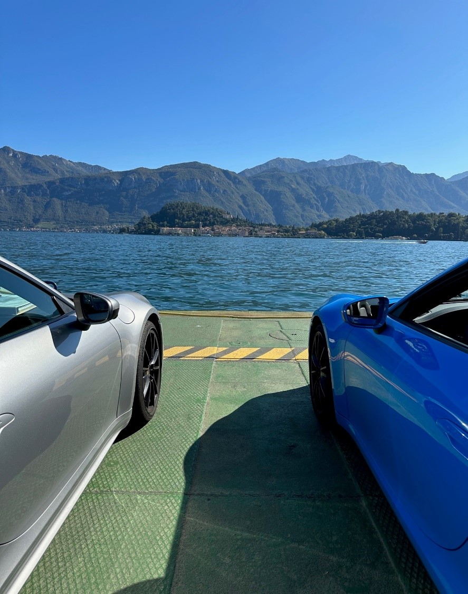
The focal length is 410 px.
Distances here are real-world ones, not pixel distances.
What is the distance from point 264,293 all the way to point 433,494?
1505 centimetres

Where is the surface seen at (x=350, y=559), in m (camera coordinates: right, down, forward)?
(0.50, 1.13, 1.76)

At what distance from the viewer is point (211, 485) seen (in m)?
2.29

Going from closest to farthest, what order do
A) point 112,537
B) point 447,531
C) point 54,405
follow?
point 447,531, point 54,405, point 112,537

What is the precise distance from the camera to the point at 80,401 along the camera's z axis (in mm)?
1724

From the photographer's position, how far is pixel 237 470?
2449 millimetres

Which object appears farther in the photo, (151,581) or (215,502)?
(215,502)

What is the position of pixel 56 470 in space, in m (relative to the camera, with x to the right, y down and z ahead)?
(-0.66, 0.65, 1.53)

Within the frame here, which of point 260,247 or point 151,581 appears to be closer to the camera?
point 151,581

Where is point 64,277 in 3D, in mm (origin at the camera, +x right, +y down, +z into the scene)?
(-8931, -1043, 21625)

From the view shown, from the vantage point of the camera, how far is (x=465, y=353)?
1.38m

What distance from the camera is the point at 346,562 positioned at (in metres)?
1.74

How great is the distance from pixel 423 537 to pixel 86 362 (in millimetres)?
1450

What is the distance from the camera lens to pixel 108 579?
5.37 ft

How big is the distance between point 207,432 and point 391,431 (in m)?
1.54

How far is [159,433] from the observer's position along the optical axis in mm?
2879

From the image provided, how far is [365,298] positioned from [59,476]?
1894mm

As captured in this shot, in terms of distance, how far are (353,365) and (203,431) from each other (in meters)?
1.24

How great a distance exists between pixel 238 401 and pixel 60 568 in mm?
1939

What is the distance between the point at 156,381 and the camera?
3.17 metres

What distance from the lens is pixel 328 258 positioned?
143 ft

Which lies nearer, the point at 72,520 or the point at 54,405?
the point at 54,405

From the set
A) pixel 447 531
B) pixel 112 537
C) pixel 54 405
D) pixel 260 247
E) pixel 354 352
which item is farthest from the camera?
pixel 260 247
